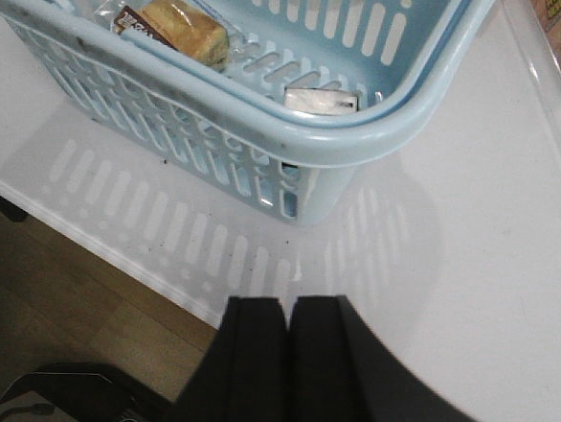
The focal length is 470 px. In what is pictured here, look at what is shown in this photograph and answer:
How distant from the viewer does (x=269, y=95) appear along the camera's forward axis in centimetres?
42.6

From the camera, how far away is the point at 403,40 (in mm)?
383

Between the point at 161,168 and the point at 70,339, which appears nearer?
the point at 161,168

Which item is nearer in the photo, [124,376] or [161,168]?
[161,168]

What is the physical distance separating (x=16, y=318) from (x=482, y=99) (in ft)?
3.743

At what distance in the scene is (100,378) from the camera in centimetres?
102.8

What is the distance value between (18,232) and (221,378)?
1.328 meters

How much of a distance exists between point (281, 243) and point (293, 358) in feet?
0.929

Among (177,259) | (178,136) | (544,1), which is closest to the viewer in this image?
(178,136)

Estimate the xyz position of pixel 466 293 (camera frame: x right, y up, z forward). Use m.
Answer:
(0.142, -0.062, 0.363)

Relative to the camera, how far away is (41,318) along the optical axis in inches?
45.03

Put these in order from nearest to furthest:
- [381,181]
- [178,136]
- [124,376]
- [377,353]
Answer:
[377,353] → [178,136] → [381,181] → [124,376]

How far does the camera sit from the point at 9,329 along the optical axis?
3.720 ft

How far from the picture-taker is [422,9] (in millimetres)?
350

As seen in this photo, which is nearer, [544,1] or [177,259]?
[177,259]

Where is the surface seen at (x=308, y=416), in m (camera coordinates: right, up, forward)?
(0.004, -0.033, 0.076)

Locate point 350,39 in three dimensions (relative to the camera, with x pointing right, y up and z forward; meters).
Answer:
(0.062, 0.150, 0.415)

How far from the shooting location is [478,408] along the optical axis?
0.331 metres

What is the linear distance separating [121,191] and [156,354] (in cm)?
81.9

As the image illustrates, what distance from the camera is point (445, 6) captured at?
23.7cm

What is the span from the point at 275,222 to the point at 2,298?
1.051 metres

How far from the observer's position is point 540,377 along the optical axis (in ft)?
1.114

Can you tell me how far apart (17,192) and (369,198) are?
291mm
